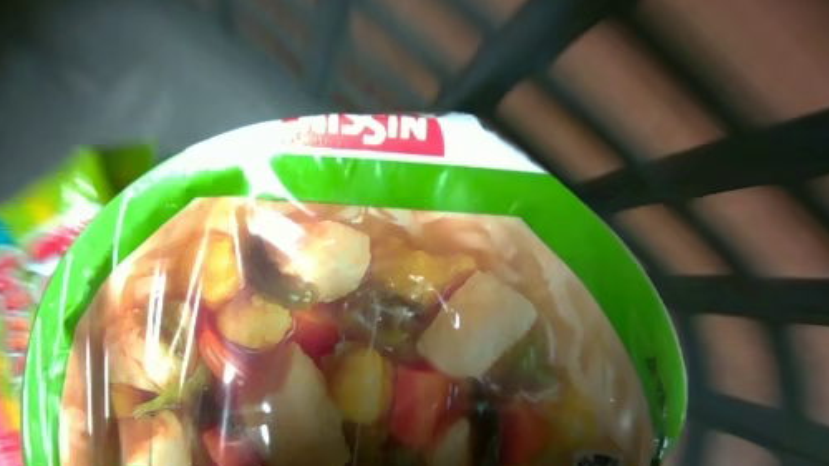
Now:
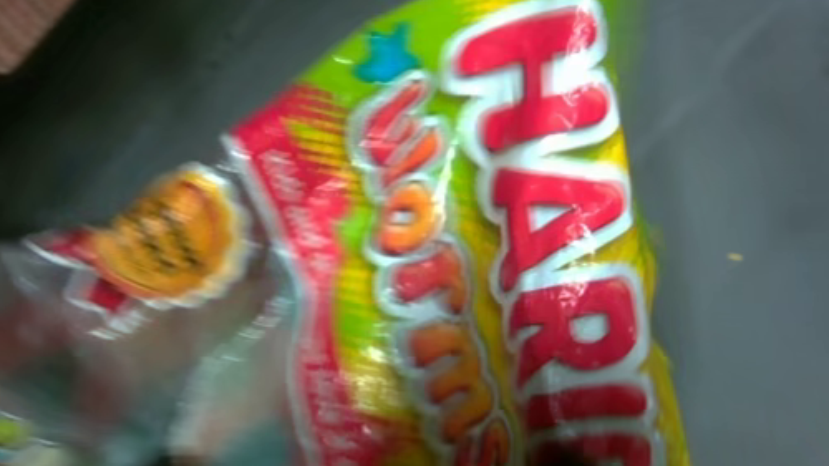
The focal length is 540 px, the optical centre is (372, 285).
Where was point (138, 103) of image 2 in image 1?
out of view
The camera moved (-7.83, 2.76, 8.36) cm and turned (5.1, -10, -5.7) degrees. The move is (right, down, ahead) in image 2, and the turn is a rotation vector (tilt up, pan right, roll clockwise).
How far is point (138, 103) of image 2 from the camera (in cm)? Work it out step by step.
Match in image 1: out of view, so can't triangulate
Depth ~ 12.0 cm
